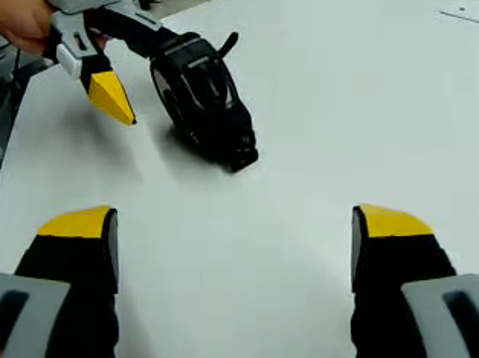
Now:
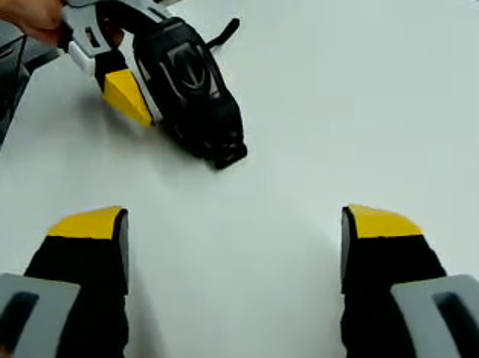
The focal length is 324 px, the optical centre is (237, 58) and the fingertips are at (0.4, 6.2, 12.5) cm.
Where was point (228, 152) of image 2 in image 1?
[241, 156]
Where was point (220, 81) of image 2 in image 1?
[234, 91]
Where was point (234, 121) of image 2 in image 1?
[246, 127]
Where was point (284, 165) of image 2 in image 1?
[291, 169]
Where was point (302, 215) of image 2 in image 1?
[309, 218]
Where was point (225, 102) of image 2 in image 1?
[237, 111]
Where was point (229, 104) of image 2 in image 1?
[241, 112]
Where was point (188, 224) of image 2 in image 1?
[204, 223]
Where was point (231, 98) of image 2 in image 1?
[242, 106]
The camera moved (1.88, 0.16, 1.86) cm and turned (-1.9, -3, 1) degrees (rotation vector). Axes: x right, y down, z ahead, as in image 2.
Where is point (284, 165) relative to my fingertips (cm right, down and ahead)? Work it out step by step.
In image 1: (291, 169)
Lens distortion: small
Without the rotation = (291, 169) rotated by (1.9, 3, -1) degrees = (310, 157)
Disparity in x = 310 - 284 = 26 px
Pixels from centre = 310 - 237 = 73 px
Depth = (focal length * move right - pixels from centre * move ahead) / disparity = (324 * 1.88 - 73 * 1.86) / 26 = (609.12 - 135.78) / 26 = 473.34 / 26 = 18.2 cm
Right of the camera ~ 2.8 cm
Down from the camera ~ 6.3 cm
From the fingertips = (right, down, depth) - fingertips = (2.8, 6.3, 18.2) - (0.4, 6.2, 12.5) = (2.4, 0.1, 5.7) cm
If I closed now, would that point be between the fingertips? no
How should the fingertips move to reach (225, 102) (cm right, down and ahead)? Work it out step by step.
In image 1: (237, 111)
Lens distortion: small
Without the rotation = (237, 111) rotated by (1.9, 3, -1) degrees = (255, 100)
Disparity in x = 255 - 225 = 30 px
Pixels from centre = 255 - 237 = 18 px
Depth = (focal length * move right - pixels from centre * move ahead) / disparity = (324 * 1.88 - 18 * 1.86) / 30 = (609.12 - 33.48) / 30 = 575.64 / 30 = 19.2 cm
Right of the camera = (x - centre x) * depth / focal length = (225 - 237) * 19.2 / 324 = -0.7 cm
Down from the camera = (y - centre y) * depth / focal length = (102 - 58) * 19.2 / 324 = 2.6 cm
From the fingertips = (right, down, depth) - fingertips = (-0.7, 2.6, 19.2) - (0.4, 6.2, 12.5) = (-1.1, -3.6, 6.7) cm
If I closed now, would that point be between the fingertips? no
